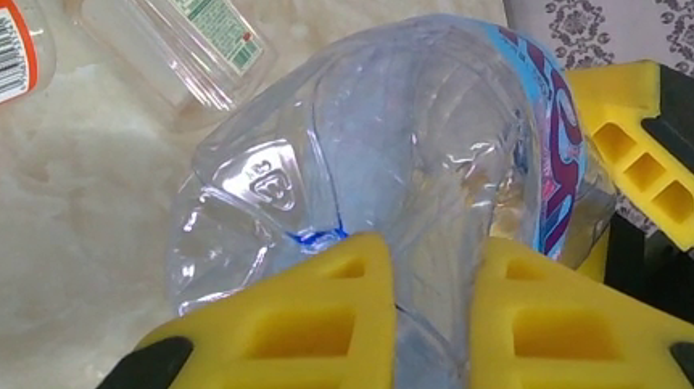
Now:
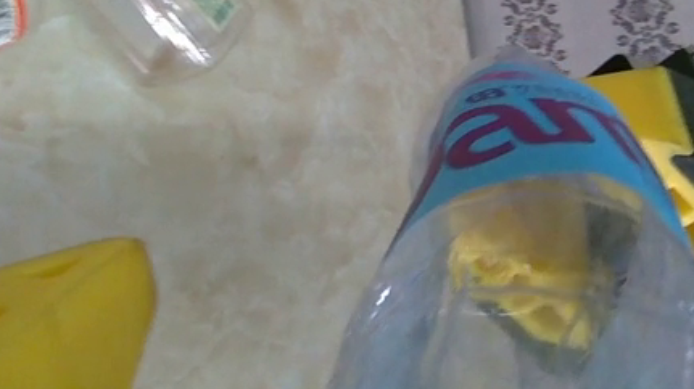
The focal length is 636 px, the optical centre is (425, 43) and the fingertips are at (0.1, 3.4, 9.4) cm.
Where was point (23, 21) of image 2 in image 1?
[34, 71]
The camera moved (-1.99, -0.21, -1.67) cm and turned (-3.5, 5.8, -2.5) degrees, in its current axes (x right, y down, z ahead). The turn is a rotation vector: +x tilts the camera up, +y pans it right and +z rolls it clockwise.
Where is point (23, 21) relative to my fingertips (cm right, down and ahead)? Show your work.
In image 1: (34, 71)
Lens distortion: small
Without the rotation = (34, 71) rotated by (3.5, -5.8, 2.5) degrees = (-61, 13)
Shift in x = -61 - 23 = -84 px
Pixels from centre = -61 - 425 = -486 px
Depth = (focal length · move right - pixels from centre · move ahead) / shift = (636 · (-1.99) - (-486) · (-1.67)) / (-84) = (-1265.64 - 811.62) / (-84) = -2077.26 / (-84) = 24.7 cm
Right of the camera ≈ -15.8 cm
Down from the camera ≈ -0.9 cm
From the fingertips = (right, down, depth) - fingertips = (-15.8, -0.9, 24.7) - (0.1, 3.4, 9.4) = (-15.9, -4.3, 15.3) cm
Is that point where the fingertips would close? no
